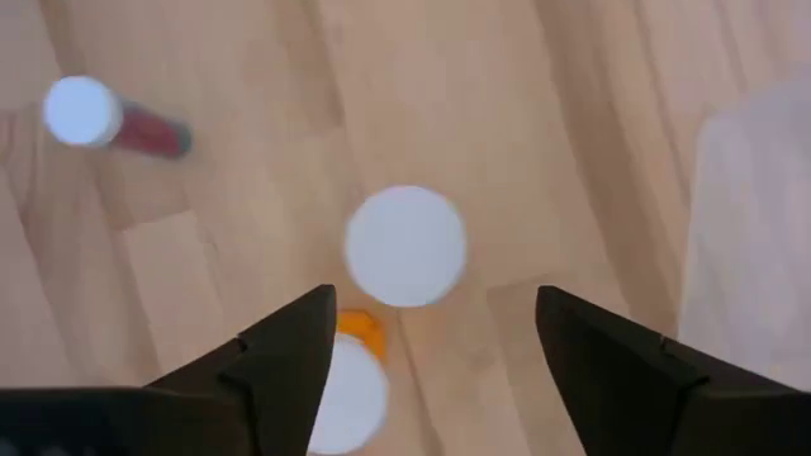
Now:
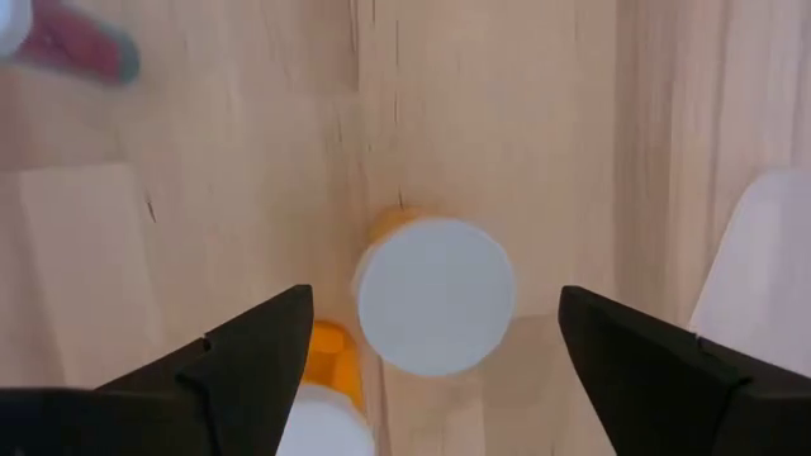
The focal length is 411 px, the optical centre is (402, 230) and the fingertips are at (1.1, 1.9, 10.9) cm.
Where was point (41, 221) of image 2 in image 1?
[139, 263]
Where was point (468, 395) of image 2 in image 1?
[490, 357]
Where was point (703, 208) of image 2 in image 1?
[667, 155]
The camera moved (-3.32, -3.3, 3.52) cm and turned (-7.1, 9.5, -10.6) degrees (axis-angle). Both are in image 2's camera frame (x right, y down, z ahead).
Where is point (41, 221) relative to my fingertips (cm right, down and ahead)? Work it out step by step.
Same point in image 1: (139, 263)
Lens distortion: small
Without the rotation = (139, 263) rotated by (7.1, -9.5, 10.6) degrees = (32, 150)
Parallax in y = 150 − 221 = -71 px
Pixels from centre = 150 − 230 = -80 px
Depth = (focal length × move down − pixels from centre × move ahead) / parallax = (411 × (-3.3) − (-80) × 3.52) / (-71) = (-1356.3 − (-281.6)) / (-71) = -1074.7 / (-71) = 15.1 cm
Right of the camera ≈ -13.4 cm
Down from the camera ≈ -0.4 cm
From the fingertips = (right, down, depth) − fingertips = (-13.4, -0.4, 15.1) − (1.1, 1.9, 10.9) = (-14.5, -2.3, 4.2) cm
Would closing now pinch that exact spot? no
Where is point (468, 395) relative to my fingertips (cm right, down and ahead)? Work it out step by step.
Same point in image 1: (490, 357)
Lens distortion: small
Without the rotation = (490, 357) rotated by (7.1, -9.5, 10.6) degrees = (400, 309)
Parallax in y = 309 − 395 = -86 px
Pixels from centre = 309 − 230 = 79 px
Depth = (focal length × move down − pixels from centre × move ahead) / parallax = (411 × (-3.3) − 79 × 3.52) / (-86) = (-1356.3 − 278.08) / (-86) = -1634.38 / (-86) = 19.0 cm
Right of the camera = (x − centre x) × depth / focal length = (468 − 402) × 19.0 / 411 = 3.1 cm
Down from the camera = (y − centre y) × depth / focal length = (395 − 230) × 19.0 / 411 = 7.6 cm
From the fingertips = (right, down, depth) − fingertips = (3.1, 7.6, 19.0) − (1.1, 1.9, 10.9) = (2.0, 5.7, 8.1) cm
Would closing now pinch that exact spot? no
